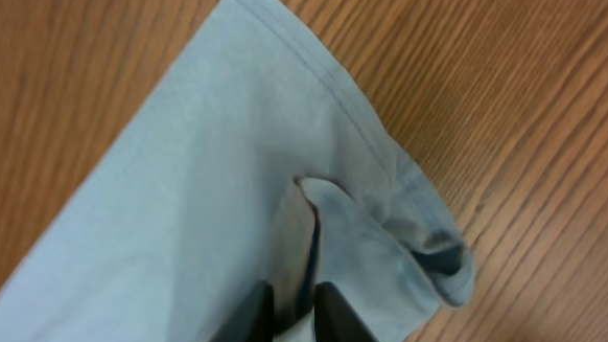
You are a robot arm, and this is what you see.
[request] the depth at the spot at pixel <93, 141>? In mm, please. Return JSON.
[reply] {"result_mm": 214}
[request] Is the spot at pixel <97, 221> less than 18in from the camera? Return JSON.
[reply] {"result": true}
